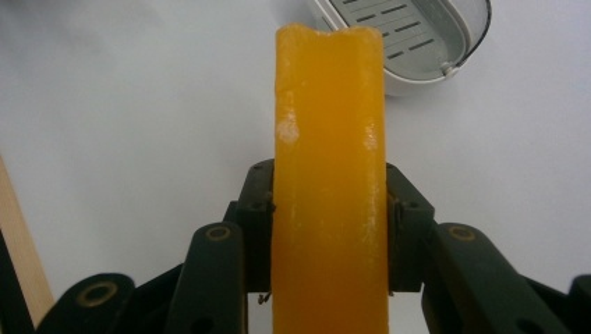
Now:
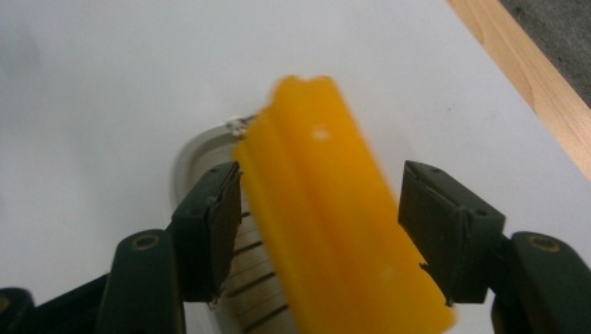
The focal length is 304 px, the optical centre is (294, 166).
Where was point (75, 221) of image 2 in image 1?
[217, 34]
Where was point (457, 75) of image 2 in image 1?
out of view
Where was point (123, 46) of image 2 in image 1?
out of view
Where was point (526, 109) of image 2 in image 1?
out of view
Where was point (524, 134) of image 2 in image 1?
out of view
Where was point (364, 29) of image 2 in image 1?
out of view
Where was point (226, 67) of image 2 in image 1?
out of view
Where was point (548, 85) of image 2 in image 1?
out of view
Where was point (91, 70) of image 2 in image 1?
out of view
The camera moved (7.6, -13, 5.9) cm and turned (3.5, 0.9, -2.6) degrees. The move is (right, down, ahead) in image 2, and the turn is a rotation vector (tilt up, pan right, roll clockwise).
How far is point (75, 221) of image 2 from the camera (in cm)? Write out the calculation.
In image 1: (217, 34)
Lens distortion: small
With the camera's turn undone = (217, 34) rotated by (-3.5, -0.9, 2.6) degrees = (219, 52)
Disparity in y = 52 − 221 = -169 px
Pixels from centre = 52 − 166 = -114 px
Depth = (focal length × move down − pixels from centre × move ahead) ÷ disparity = (304 × (-13) − (-114) × 5.9) ÷ (-169) = (-3952 − (-672.6)) ÷ (-169) = -3279.4 ÷ (-169) = 19.4 cm
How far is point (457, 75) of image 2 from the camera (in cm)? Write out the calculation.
In image 1: out of view, so can't triangulate
Estimated depth ≈ 22.1 cm
